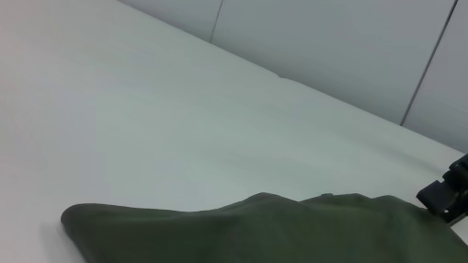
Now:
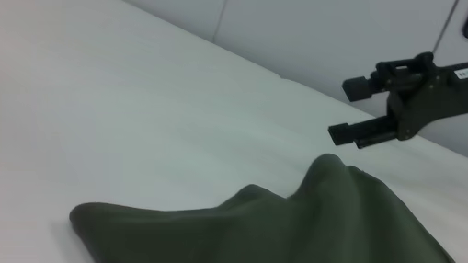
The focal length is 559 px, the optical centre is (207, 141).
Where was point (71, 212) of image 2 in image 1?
[63, 214]
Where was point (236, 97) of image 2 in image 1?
[235, 97]
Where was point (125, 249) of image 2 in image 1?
[121, 252]
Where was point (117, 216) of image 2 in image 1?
[112, 217]
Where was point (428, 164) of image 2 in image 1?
[432, 164]
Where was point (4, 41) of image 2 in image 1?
out of view
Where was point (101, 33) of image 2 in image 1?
[96, 32]
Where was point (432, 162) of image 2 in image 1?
[437, 162]
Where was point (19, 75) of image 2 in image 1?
[10, 73]
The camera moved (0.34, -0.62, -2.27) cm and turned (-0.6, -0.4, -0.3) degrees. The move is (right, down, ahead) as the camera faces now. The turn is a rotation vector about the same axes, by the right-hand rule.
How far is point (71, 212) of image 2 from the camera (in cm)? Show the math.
Match in image 1: (63, 214)
Lens distortion: small
Without the rotation = (63, 214) rotated by (0.6, 0.4, 0.3) degrees = (67, 207)
Shift in y = 207 - 212 = -5 px, too small to triangulate
Estimated depth ≈ 36.2 cm
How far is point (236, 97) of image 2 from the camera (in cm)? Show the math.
Match in image 1: (235, 97)
Lens distortion: small
Without the rotation = (235, 97) rotated by (0.6, 0.4, 0.3) degrees = (239, 91)
Shift in y = 91 - 97 = -6 px, too small to triangulate
Estimated depth ≈ 76.4 cm
